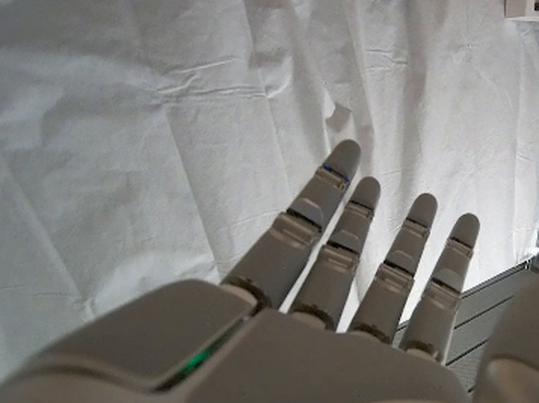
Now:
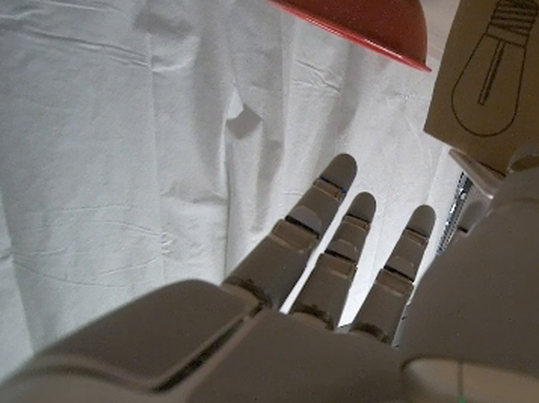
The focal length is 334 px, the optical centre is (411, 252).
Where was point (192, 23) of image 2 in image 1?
[284, 47]
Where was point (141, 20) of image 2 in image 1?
[252, 60]
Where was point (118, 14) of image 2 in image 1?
[238, 60]
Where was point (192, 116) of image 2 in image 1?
[301, 125]
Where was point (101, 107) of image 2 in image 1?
[243, 136]
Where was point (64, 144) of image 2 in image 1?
[227, 171]
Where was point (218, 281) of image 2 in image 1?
hidden
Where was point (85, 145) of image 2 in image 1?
[239, 169]
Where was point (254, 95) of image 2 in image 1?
[341, 92]
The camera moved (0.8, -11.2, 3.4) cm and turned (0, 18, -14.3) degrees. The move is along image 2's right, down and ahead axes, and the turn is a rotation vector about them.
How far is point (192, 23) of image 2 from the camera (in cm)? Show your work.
In image 1: (284, 47)
Lens distortion: small, but non-square pixels can throw off triangulation
Depth by eye: about 54.2 cm
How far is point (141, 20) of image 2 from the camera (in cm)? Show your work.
In image 1: (252, 60)
Lens distortion: small, but non-square pixels can throw off triangulation
Depth by eye: about 50.2 cm
